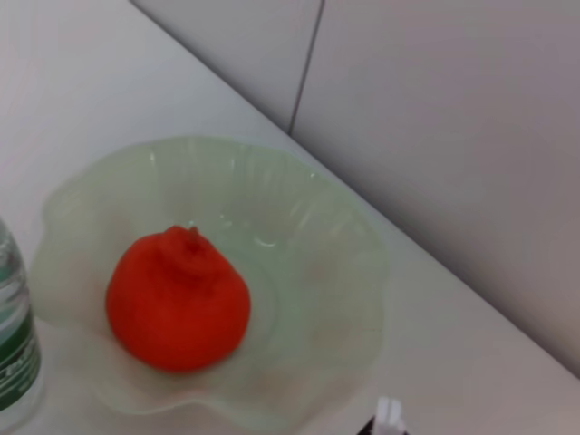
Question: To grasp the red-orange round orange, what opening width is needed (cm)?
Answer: 8.6 centimeters

